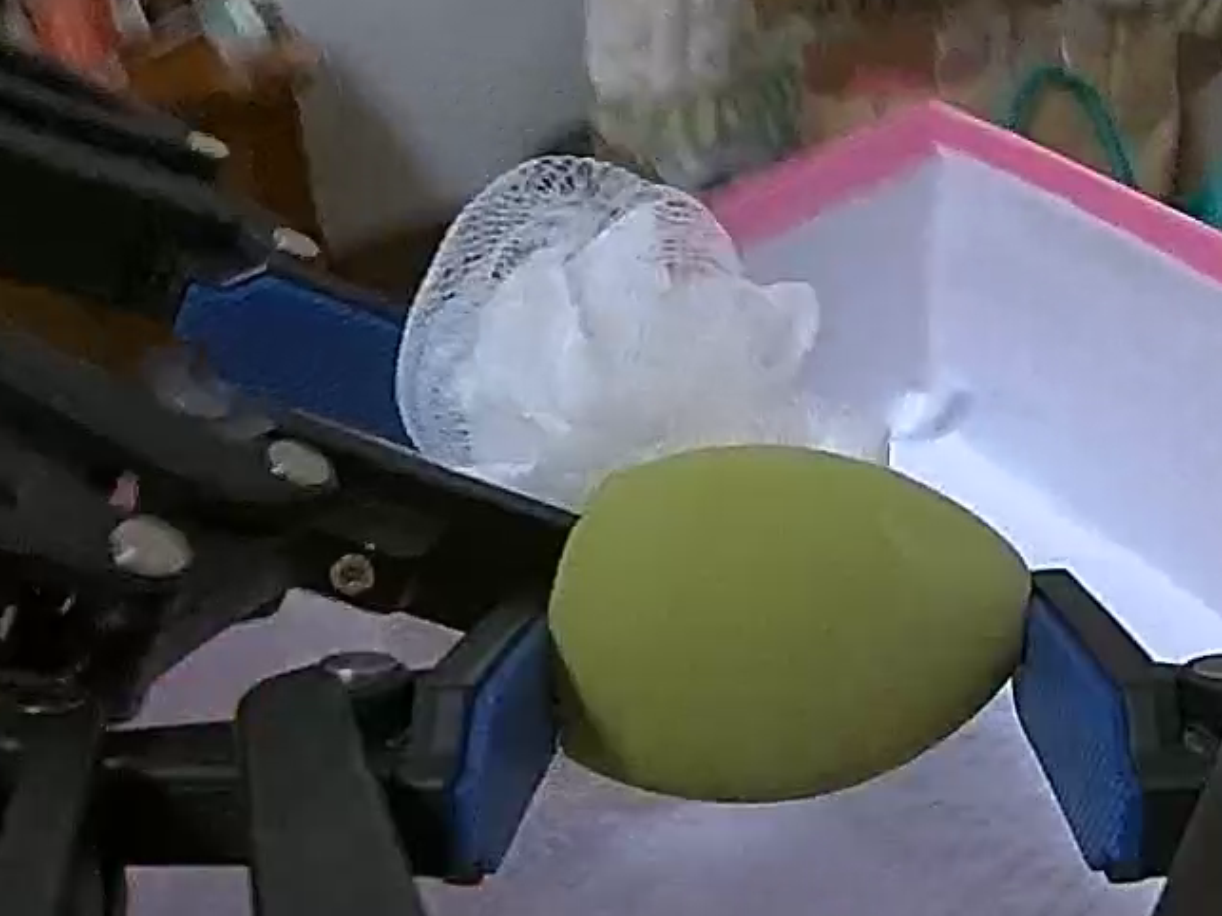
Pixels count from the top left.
A gripper closing on the green egg sponge needs an opening of about 4.5cm.
The depth at the green egg sponge is 12.7cm.
